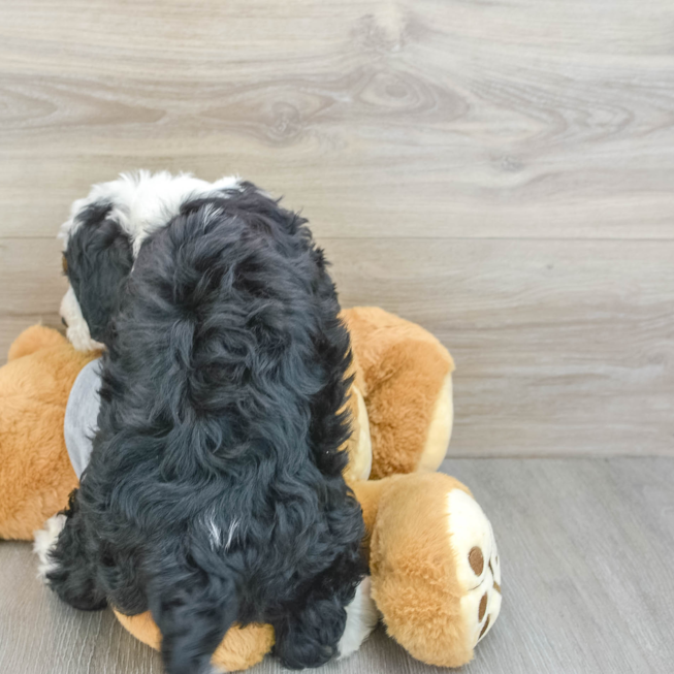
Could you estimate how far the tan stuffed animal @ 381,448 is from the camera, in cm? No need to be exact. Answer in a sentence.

Along the camera's viewing axis, the tan stuffed animal @ 381,448 is 64 centimetres out.

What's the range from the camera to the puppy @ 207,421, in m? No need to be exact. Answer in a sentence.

From where the picture was taken, the puppy @ 207,421 is about 0.48 metres away.

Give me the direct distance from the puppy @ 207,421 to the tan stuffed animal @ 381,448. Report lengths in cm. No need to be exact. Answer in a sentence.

The distance from the puppy @ 207,421 to the tan stuffed animal @ 381,448 is 20 centimetres.

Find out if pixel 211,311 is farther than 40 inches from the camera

no

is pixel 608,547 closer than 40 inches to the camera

yes

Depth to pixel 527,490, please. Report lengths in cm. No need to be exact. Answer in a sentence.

The camera sees pixel 527,490 at a depth of 71 centimetres.

